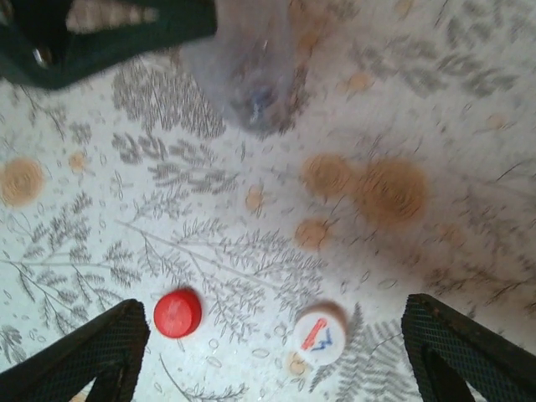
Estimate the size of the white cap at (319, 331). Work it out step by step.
Real size ≈ 3.2 cm
Edge pixels: (315, 307), (325, 364)
Size in the image = √((325 - 315)² + (364 - 307)²) = 58 px
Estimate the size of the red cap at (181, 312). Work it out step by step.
Real size ≈ 3.1 cm
Edge pixels: (154, 322), (201, 306)
Size in the image = √((201 - 154)² + (322 - 306)²) = 50 px
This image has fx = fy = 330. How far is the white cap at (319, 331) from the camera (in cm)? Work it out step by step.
Depth = focal length × real size / size in the image = 330 × 3.2 / 58 = 18.2 cm
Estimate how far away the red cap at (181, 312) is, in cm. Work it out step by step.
Depth = focal length × real size / size in the image = 330 × 3.1 / 50 = 20.5 cm
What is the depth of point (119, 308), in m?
0.082
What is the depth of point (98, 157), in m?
0.248
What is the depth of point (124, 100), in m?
0.250
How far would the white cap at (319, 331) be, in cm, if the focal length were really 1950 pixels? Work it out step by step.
Depth = focal length × real size / size in the image = 1950 × 3.2 / 58 = 107.6 cm
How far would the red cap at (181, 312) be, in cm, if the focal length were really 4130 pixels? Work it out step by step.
Depth = focal length × real size / size in the image = 4130 × 3.1 / 50 = 256.1 cm
